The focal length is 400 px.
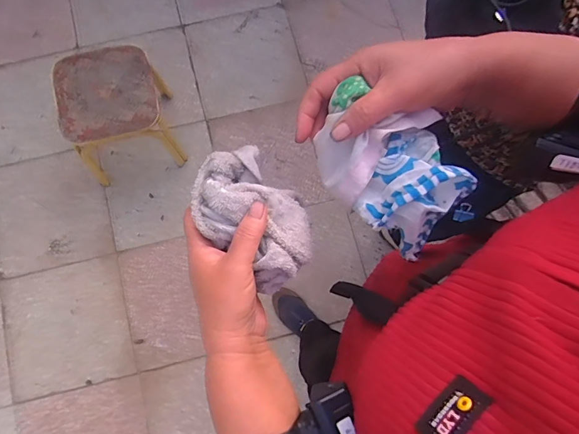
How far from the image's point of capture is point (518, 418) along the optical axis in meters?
0.198

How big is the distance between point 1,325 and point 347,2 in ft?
6.129

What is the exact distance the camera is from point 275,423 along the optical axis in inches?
11.74

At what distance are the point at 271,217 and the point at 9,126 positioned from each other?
5.389 feet

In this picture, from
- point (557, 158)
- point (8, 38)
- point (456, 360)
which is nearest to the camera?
point (456, 360)

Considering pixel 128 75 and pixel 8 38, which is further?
pixel 8 38

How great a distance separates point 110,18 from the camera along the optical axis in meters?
1.645

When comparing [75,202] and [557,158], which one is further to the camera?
[75,202]

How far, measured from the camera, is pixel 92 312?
1.351 meters

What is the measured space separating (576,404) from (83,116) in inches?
48.42

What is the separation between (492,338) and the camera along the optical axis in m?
0.232

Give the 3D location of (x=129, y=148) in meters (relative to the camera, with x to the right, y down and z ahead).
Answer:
(-0.614, -0.260, 1.493)

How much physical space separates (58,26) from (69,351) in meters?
1.293

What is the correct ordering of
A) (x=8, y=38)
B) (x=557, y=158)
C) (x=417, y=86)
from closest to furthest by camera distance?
(x=417, y=86), (x=557, y=158), (x=8, y=38)

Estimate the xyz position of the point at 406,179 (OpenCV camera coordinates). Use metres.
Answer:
(0.085, -0.027, 0.306)

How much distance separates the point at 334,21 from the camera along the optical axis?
5.771ft

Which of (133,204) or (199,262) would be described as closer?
(199,262)

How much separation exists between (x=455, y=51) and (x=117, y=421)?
1.450 m

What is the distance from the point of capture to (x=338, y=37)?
5.723 ft

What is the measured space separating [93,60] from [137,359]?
96.9cm

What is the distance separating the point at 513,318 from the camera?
0.750ft

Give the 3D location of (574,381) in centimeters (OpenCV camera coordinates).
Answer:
(12.6, 7.3, 19.2)

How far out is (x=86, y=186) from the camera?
1433mm
